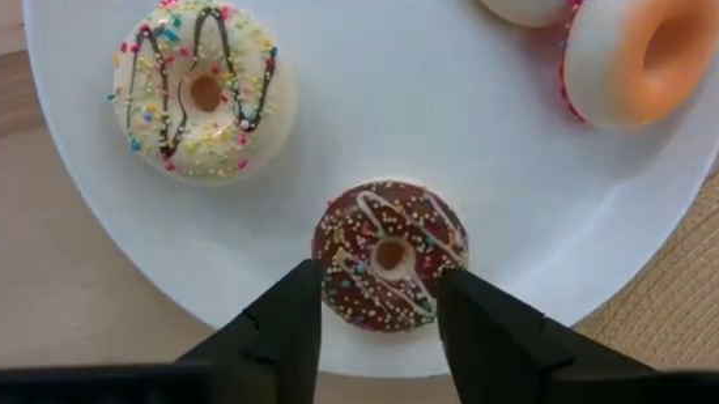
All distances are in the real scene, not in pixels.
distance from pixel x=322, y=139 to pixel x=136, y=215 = 58 mm
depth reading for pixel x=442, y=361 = 130 mm
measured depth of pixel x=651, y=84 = 123 mm
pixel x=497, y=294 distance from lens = 86 mm
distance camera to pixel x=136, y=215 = 116 mm
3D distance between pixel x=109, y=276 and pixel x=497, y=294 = 116 mm
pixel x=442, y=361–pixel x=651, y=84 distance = 101 mm
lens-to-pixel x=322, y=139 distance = 132 mm
